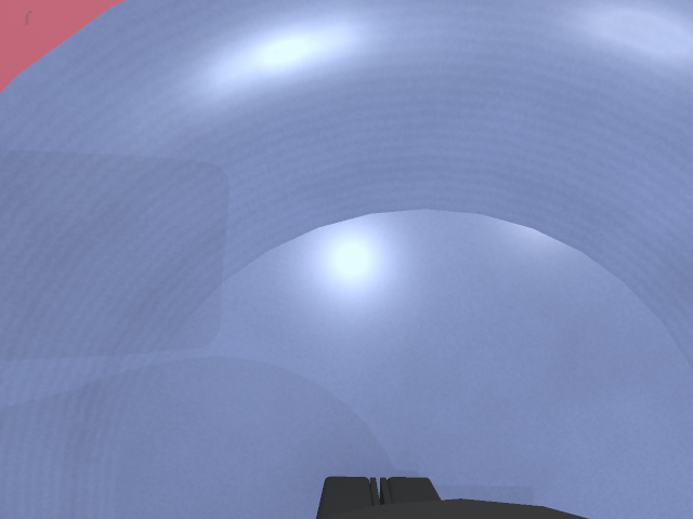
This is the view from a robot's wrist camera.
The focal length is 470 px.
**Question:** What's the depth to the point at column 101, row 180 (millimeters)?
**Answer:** 89

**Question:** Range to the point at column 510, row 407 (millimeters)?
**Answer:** 103

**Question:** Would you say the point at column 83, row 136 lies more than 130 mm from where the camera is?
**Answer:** no

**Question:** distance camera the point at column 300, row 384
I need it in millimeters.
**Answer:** 102

